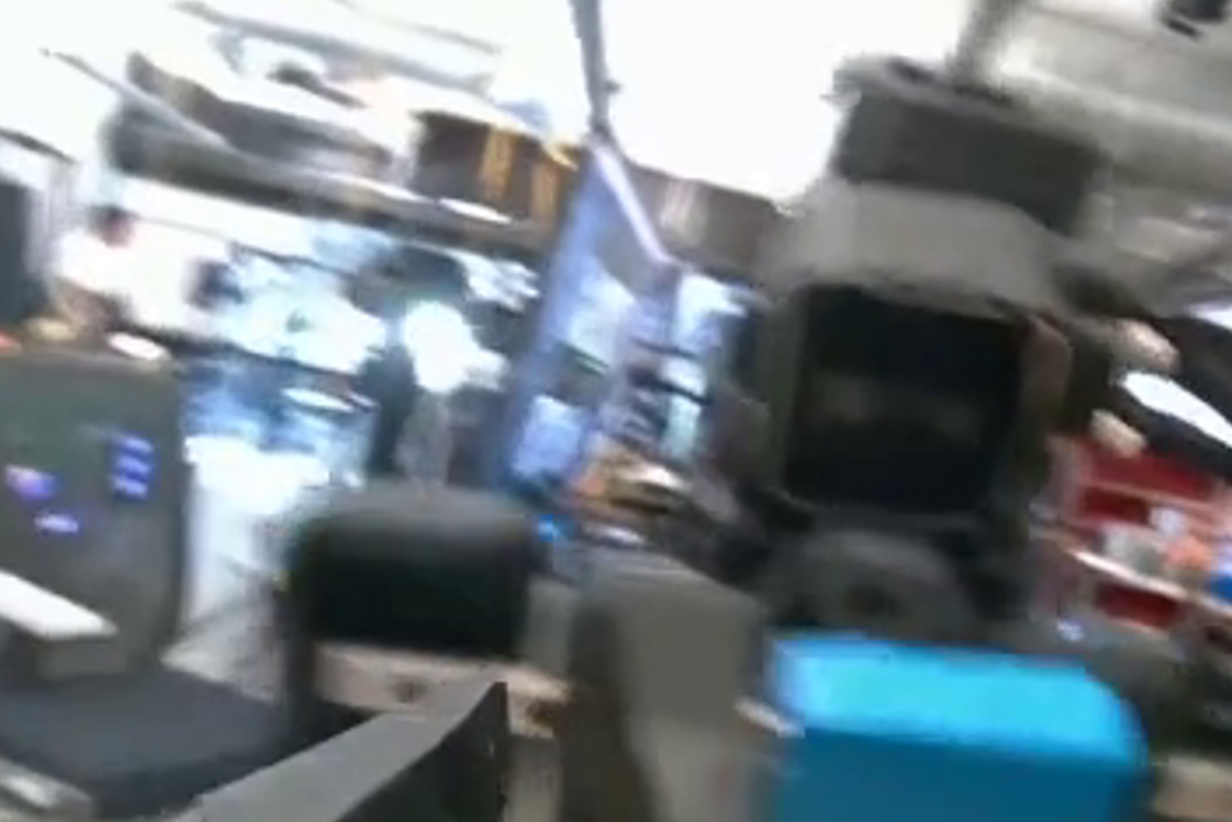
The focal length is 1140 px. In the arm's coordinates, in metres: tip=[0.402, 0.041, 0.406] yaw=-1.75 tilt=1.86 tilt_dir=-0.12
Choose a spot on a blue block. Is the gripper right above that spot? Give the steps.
Blue block: at (967, 767)
Spot straight below the gripper: (890, 736)
Gap right in the image ≈ 0.005 m
Gap up in the image ≈ -0.014 m
Image right, in the arm's axes = (cos(yaw), sin(yaw)) = (cos(-1.75), sin(-1.75)) = (-0.178, -0.984)
Image up, in the arm's axes = (-sin(yaw), cos(yaw)) = (0.984, -0.178)
Move = gap right × image right + gap up × image up = 0.005 × (-0.178, -0.984) + (-0.014) × (0.984, -0.178) = (-0.015, -0.002) m
Goal = tip + move = (0.402, 0.041) + (-0.015, -0.002) = (0.387, 0.039) m
Length of the move = √((-0.015)² + (-0.002)²) = 0.015 m
Lined up (within 0.02 m)? 0.015 < 0.02, so yes
